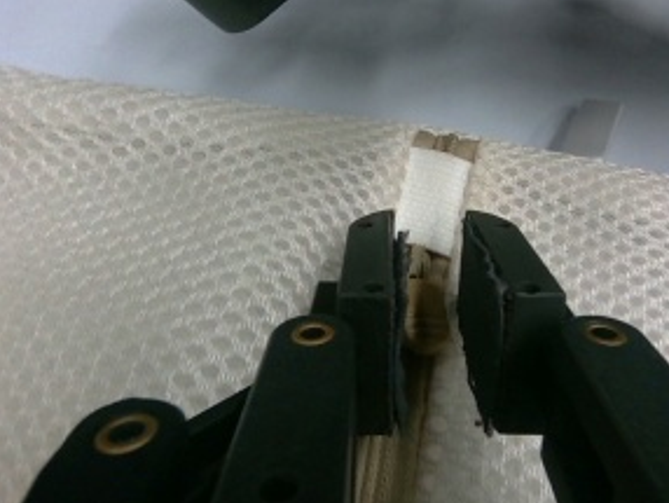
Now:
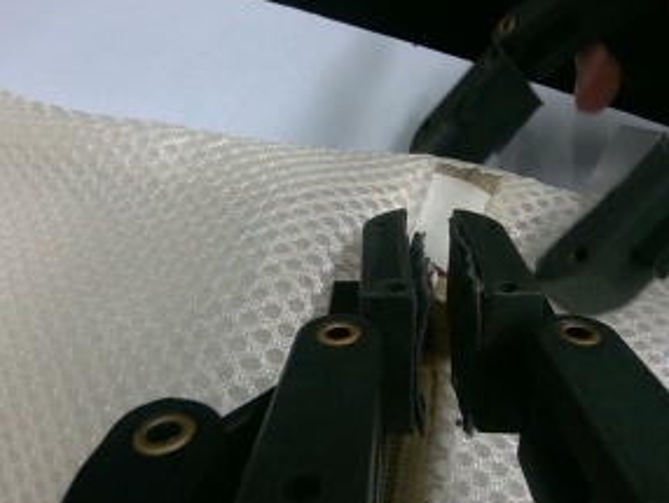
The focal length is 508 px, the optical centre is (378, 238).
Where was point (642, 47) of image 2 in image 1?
out of view
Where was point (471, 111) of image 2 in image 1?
moved
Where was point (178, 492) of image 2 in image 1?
on the gripper
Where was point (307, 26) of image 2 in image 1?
out of view
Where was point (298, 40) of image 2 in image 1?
out of view
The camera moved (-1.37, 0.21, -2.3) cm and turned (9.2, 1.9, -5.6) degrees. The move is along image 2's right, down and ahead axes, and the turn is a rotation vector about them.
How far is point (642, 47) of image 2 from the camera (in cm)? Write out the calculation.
Same point in image 1: out of view, so can't triangulate
Depth ≈ 15.9 cm
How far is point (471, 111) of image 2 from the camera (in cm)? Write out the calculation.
Same point in image 1: it moved, so can't triangulate
Depth ≈ 15.5 cm
